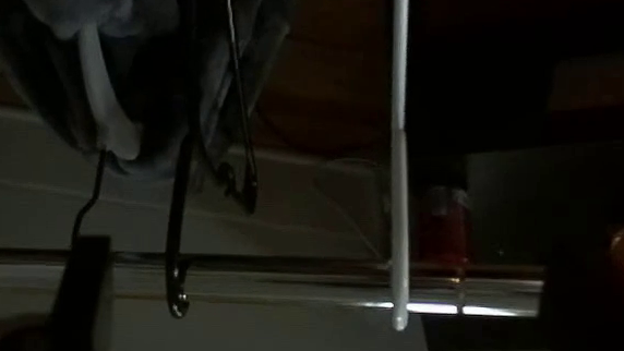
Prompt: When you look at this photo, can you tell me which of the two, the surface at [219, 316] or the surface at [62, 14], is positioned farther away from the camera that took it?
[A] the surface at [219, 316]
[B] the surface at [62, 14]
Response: A

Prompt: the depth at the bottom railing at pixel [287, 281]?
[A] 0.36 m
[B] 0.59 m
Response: A

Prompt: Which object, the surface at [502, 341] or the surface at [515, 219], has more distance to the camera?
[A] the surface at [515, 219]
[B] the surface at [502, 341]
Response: B

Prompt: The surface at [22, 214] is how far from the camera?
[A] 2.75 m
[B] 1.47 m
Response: B

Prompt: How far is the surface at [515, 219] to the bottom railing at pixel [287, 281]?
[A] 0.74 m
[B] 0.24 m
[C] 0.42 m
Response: A

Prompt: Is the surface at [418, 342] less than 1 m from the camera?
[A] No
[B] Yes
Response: A

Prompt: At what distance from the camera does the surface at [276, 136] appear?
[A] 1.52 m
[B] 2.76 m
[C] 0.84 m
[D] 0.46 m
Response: A

